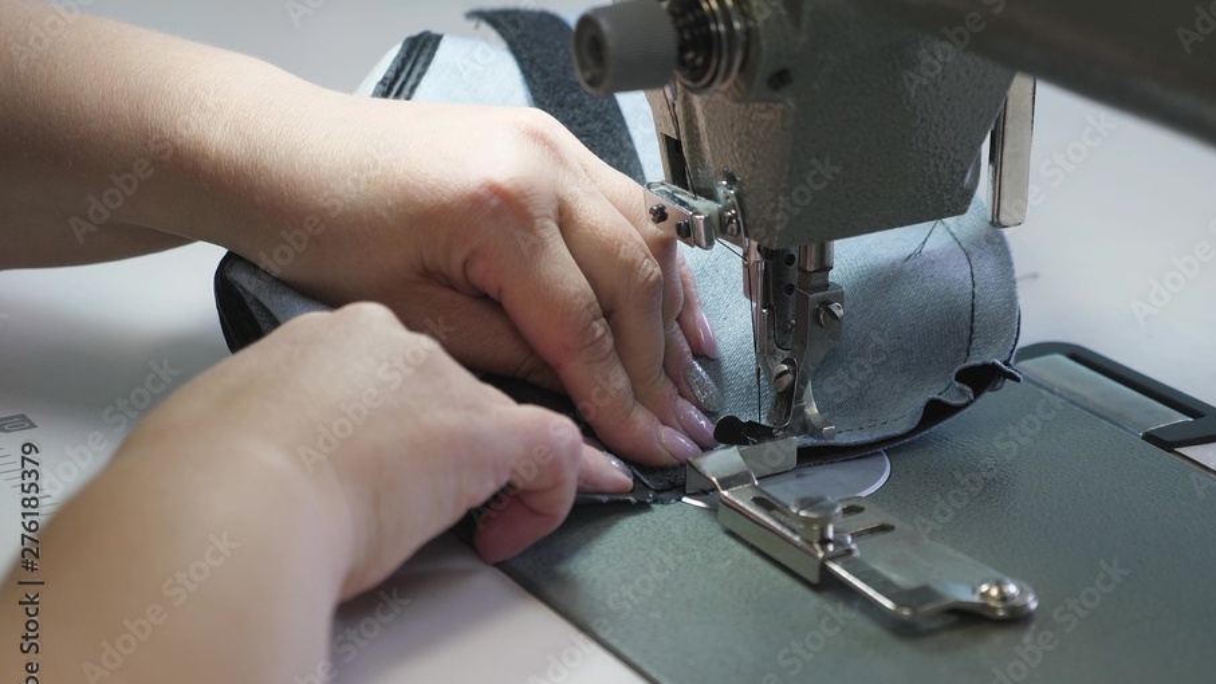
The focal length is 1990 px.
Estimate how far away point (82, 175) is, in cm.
49.4
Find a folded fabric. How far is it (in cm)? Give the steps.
Pixel: (886, 274)
Edge pixels: (366, 91), (1010, 370)
Size in pixels = √((1010 − 366)² + (370 − 91)²) = 702 px
True size ≈ 18.0 cm
Distance = focal length × true size / size in pixels = 1990 × 18.0 / 702 = 51.0 cm
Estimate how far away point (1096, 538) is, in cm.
44.0
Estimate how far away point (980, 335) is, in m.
0.510
